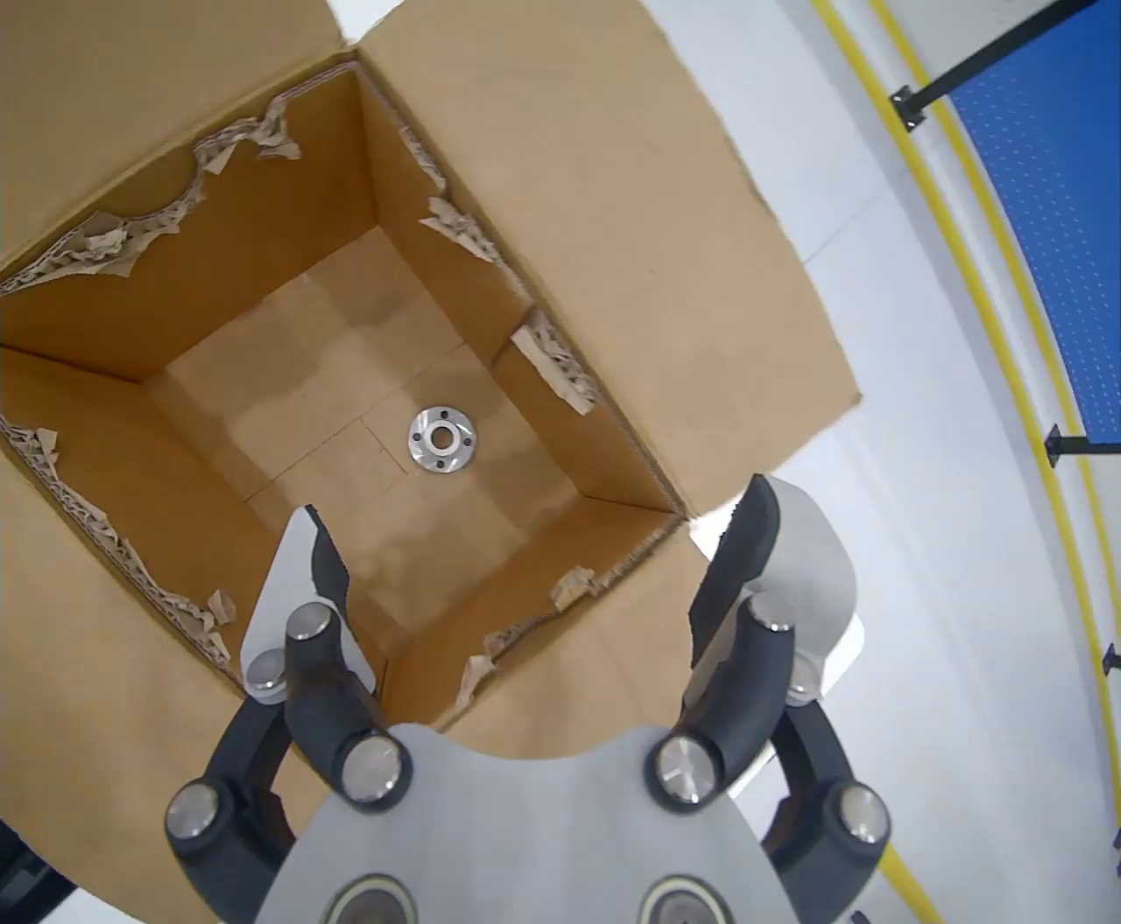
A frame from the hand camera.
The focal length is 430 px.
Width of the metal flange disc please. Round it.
2 inches.
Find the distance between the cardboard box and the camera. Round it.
11 inches.
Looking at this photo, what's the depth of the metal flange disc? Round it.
14 inches.
